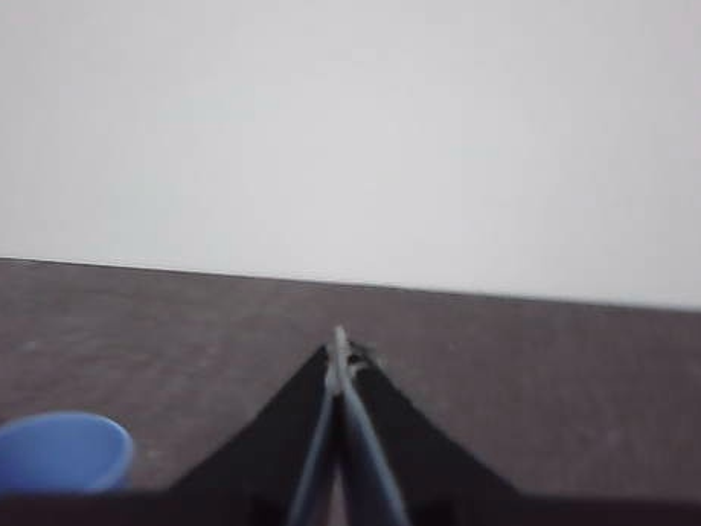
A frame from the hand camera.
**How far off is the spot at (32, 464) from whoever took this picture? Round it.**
37 centimetres

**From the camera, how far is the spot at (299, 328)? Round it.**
73 centimetres

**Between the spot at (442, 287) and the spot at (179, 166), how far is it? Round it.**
35 centimetres

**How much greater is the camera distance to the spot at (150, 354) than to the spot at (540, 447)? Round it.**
13 centimetres

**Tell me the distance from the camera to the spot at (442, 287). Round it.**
83 centimetres

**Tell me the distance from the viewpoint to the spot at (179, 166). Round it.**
83 centimetres

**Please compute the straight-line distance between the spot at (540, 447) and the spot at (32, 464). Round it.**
36 centimetres

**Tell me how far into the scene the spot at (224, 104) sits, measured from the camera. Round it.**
79 centimetres

